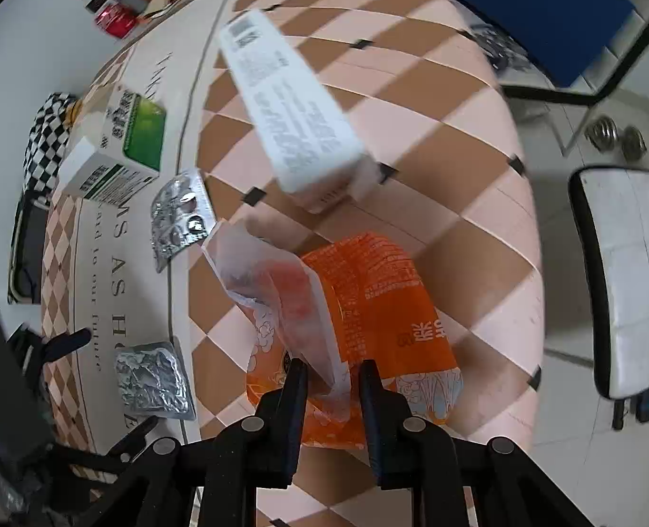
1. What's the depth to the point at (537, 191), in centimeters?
74.9 cm
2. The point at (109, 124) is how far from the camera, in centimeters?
17.2 cm
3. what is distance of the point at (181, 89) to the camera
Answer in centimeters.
24.4 cm
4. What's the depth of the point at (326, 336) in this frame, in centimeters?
11.4 cm
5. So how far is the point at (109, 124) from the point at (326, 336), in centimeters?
23.7 cm
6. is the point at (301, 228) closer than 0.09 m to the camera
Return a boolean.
false
